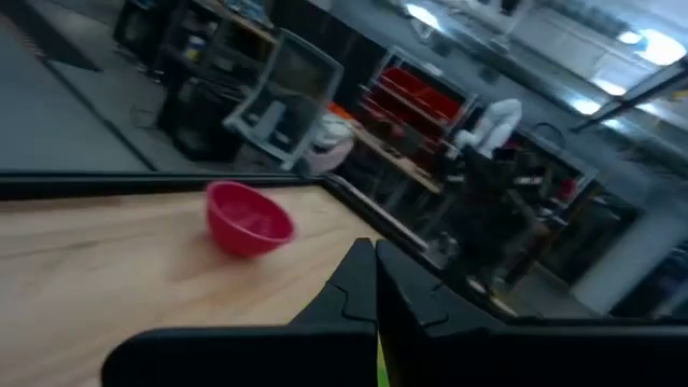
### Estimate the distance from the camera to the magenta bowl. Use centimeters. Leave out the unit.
46

